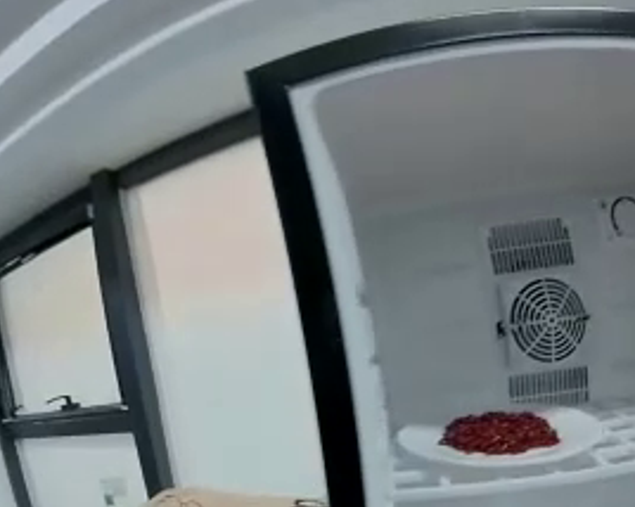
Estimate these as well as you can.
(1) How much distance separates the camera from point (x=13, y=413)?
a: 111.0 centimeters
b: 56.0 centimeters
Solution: a
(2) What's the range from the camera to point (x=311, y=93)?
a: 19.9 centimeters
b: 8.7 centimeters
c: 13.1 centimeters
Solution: a
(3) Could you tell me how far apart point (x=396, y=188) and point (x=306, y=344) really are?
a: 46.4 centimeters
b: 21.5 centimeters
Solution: b
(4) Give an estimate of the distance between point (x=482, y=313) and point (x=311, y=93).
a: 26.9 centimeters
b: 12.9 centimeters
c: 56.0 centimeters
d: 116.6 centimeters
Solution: a
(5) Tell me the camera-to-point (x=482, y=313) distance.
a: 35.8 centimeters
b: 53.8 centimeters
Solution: a
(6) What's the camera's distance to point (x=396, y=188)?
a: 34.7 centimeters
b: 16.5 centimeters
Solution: a
